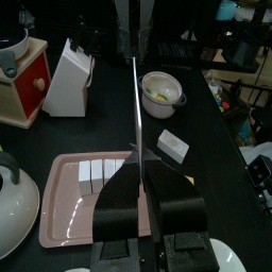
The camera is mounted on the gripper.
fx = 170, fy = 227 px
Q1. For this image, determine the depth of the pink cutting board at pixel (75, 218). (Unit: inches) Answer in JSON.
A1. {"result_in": 11.5}

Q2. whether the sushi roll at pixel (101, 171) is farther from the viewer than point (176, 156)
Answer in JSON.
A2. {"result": false}

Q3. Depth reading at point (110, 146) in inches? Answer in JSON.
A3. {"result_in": 15.1}

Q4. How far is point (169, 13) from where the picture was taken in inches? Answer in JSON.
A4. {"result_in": 27.7}

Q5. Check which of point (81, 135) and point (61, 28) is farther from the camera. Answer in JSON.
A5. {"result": "point (61, 28)"}

